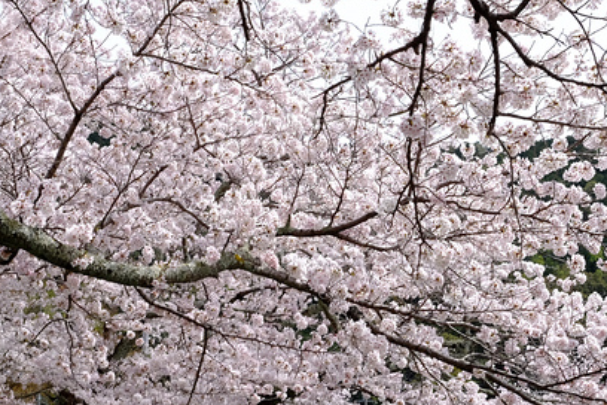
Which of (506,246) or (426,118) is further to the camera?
(506,246)

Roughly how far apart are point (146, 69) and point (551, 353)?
5284 millimetres

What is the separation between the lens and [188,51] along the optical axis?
8999 mm

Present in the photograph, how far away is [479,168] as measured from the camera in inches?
347

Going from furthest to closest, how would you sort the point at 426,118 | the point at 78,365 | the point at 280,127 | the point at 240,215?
1. the point at 78,365
2. the point at 280,127
3. the point at 240,215
4. the point at 426,118

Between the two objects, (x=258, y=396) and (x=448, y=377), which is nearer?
(x=448, y=377)

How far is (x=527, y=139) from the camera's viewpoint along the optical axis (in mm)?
6688

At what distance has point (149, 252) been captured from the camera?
897 cm

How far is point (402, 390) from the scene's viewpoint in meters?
14.3

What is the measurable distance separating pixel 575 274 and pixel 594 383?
1230mm

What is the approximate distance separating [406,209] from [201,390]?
5927 millimetres

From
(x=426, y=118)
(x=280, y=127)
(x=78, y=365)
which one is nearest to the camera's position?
(x=426, y=118)

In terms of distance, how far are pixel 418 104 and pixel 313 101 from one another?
11.8 feet

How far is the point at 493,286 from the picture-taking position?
1125 centimetres

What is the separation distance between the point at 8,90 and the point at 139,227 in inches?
101

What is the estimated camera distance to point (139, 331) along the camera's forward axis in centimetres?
1098

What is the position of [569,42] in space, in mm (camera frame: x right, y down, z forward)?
(1816, -1088, 5924)

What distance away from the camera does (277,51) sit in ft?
27.3

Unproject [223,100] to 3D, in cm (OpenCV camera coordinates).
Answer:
(-84, -107, 908)

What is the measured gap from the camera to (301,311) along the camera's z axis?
11.4 meters

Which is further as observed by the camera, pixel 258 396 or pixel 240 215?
pixel 258 396

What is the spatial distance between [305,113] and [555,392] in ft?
12.3

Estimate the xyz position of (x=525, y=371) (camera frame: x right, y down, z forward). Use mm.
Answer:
(2343, 1779, 8879)
